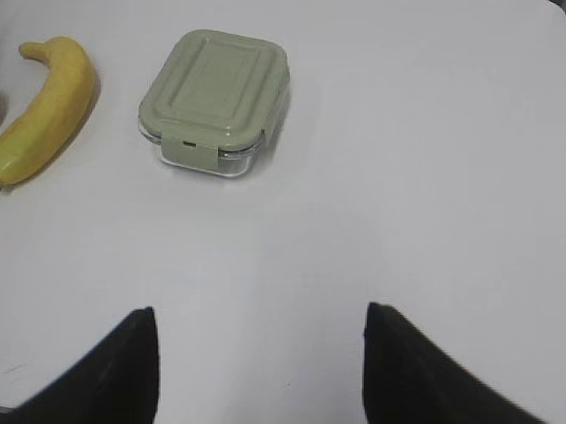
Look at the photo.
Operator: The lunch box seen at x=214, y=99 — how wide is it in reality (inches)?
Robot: Close to 4.4 inches.
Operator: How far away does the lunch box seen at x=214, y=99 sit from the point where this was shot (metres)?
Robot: Roughly 0.425 metres.
